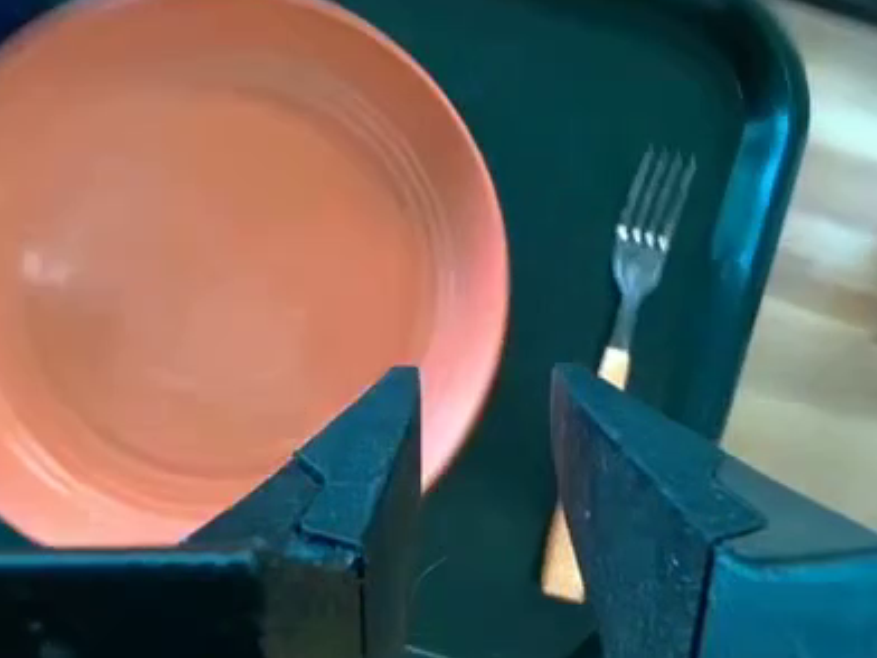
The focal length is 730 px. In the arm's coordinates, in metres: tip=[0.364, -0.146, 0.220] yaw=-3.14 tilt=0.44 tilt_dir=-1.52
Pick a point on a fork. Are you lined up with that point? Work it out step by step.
Fork: pixel (647, 222)
Where the gripper would land: (460, 351)
Offset right in the image ≈ 0.088 m
Offset up in the image ≈ 0.059 m
Image right, in the arm's axes = (cos(yaw), sin(yaw)) = (cos(-3.14), sin(-3.14)) = (-1.000, -0.002)
Image up, in the arm's axes = (-sin(yaw), cos(yaw)) = (0.002, -1.000)
Move = offset right · image right + offset up · image up = 0.088 · (-1.000, -0.002) + 0.059 · (0.002, -1.000) = (-0.088, -0.059) m
Goal = tip + move = (0.364, -0.146) + (-0.088, -0.059) = (0.276, -0.205) m
Distance to move = √((-0.088)² + (-0.059)²) = 0.106 m
Lined up (within 0.02 m)? 0.106 ≥ 0.02, so no
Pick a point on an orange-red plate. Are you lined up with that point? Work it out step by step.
Orange-red plate: pixel (200, 238)
Where the gripper would land: (460, 351)
Offset right in the image ≈ -0.117 m
Offset up in the image ≈ 0.049 m
Image right, in the arm's axes = (cos(yaw), sin(yaw)) = (cos(-3.14), sin(-3.14)) = (-1.000, -0.002)
Image up, in the arm's axes = (-sin(yaw), cos(yaw)) = (0.002, -1.000)
Move = offset right · image right + offset up · image up = -0.117 · (-1.000, -0.002) + 0.049 · (0.002, -1.000) = (0.117, -0.049) m
Goal = tip + move = (0.364, -0.146) + (0.117, -0.049) = (0.481, -0.195) m
Distance to move = √(0.117² + (-0.049)²) = 0.127 m
Lined up (within 0.02 m)? 0.127 ≥ 0.02, so no
